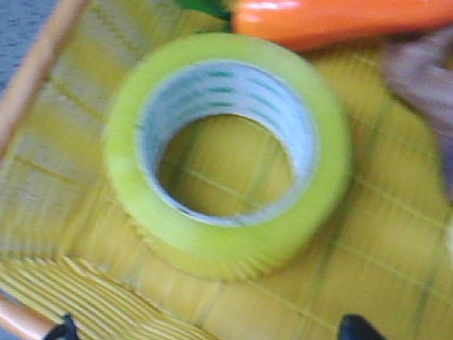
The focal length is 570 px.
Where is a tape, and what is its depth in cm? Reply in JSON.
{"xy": [201, 76], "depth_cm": 28.1}
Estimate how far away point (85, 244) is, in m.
0.292
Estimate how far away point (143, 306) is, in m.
0.275
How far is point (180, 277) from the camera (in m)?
0.289
